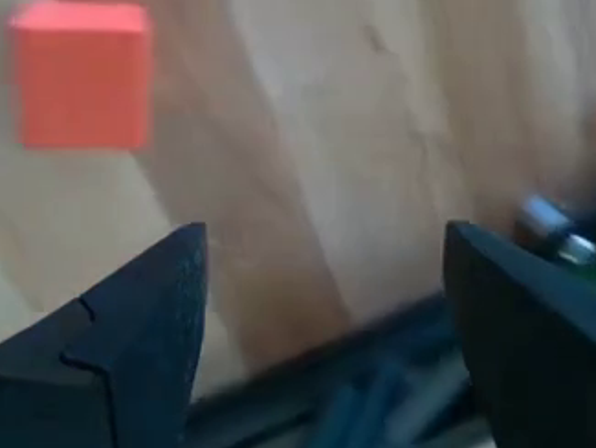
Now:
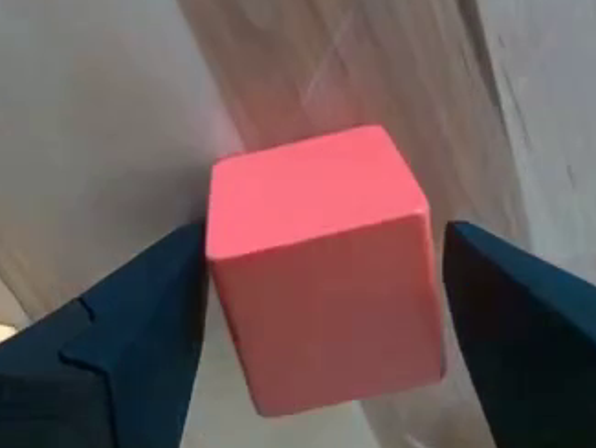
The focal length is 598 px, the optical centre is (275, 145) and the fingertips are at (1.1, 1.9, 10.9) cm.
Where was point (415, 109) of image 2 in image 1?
out of view
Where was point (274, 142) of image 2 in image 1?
out of view
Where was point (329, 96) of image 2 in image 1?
out of view
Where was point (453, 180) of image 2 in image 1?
[194, 25]
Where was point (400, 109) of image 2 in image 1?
out of view
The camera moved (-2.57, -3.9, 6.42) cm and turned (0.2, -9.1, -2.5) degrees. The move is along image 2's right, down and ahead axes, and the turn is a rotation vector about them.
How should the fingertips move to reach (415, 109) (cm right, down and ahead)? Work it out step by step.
In image 1: out of view, so can't triangulate
Estimated depth: about 9.7 cm
Right of the camera = (x - centre x) * depth / focal length = (415 - 275) * 9.7 / 598 = 2.3 cm
Down from the camera = (y - centre y) * depth / focal length = (109 - 145) * 9.7 / 598 = -0.6 cm
Offset = (right, down, depth) - fingertips = (2.3, -0.6, 9.7) - (1.1, 1.9, 10.9) = (1.2, -2.5, -1.2) cm
Would the fingertips close on that exact spot? no
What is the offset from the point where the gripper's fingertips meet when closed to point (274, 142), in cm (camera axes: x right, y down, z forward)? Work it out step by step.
In image 1: out of view, so can't triangulate
Estimated depth: about 9.8 cm
Right of the camera = (x - centre x) * depth / focal length = (274 - 275) * 9.8 / 598 = 0.0 cm
Down from the camera = (y - centre y) * depth / focal length = (142 - 145) * 9.8 / 598 = 0.0 cm
Offset = (right, down, depth) - fingertips = (0.0, 0.0, 9.8) - (1.1, 1.9, 10.9) = (-1.1, -1.9, -1.1) cm
Would the fingertips close on that exact spot? no
